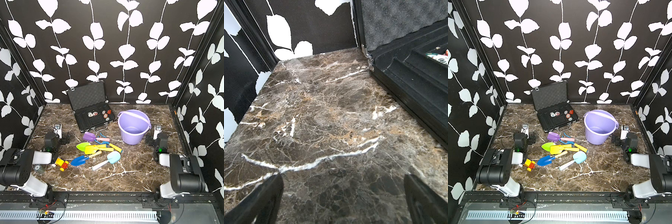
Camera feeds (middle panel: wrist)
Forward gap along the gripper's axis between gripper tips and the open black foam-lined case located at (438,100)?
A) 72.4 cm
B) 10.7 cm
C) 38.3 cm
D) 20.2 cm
B
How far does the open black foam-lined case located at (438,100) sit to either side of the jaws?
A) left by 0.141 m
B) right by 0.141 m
B
